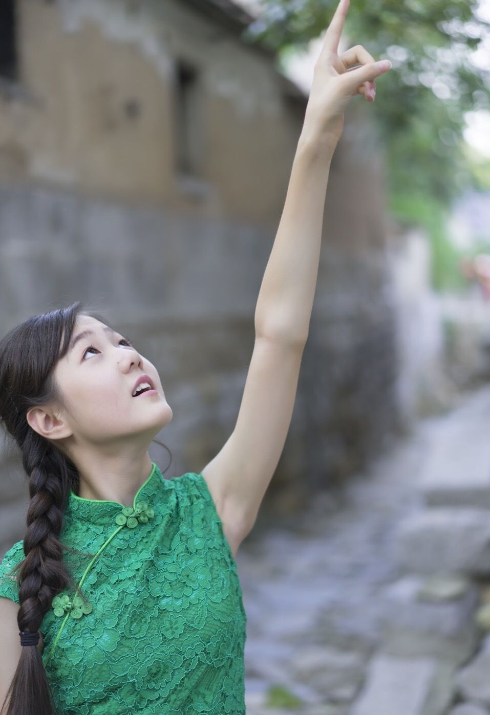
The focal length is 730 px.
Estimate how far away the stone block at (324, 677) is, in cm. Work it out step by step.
Endpoints: (291, 669), (365, 669)
Real size ≈ 34.5 cm
Apparent size = 365 − 291 = 74 px
Distance from the camera = focal length × real size ÷ apparent size = 730 × 34.5 ÷ 74 = 340.3 cm
